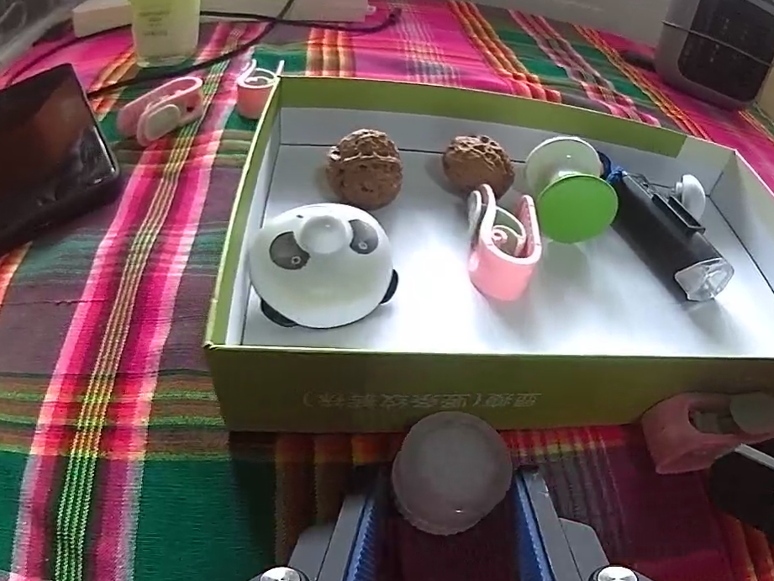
Nearer to camera: the black torch located at (669,237), or the green-sided box located at (530,397)?
The green-sided box.
How broad is the frosted round cap located at (452,483)?
30 mm.
Need depth of the frosted round cap located at (452,483) from the camera.
114 mm.
The grey heater located at (723,35) and the black phone located at (30,157): which of them is farther from the lens?
The grey heater.
How far are the grey heater located at (723,35) and the panda toy located at (320,275) from each other?
435 mm.
What is the distance between the camera and the panda toy located at (320,275)?
146 mm.
